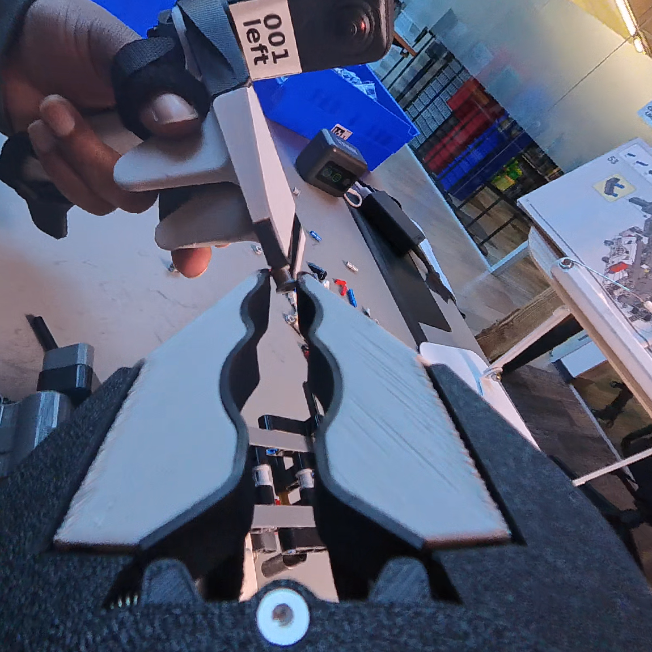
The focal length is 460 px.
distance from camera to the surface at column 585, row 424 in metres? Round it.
3.39 m
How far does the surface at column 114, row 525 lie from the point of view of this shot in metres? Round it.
0.06 m
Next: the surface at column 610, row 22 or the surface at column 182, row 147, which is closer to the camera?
the surface at column 182, row 147
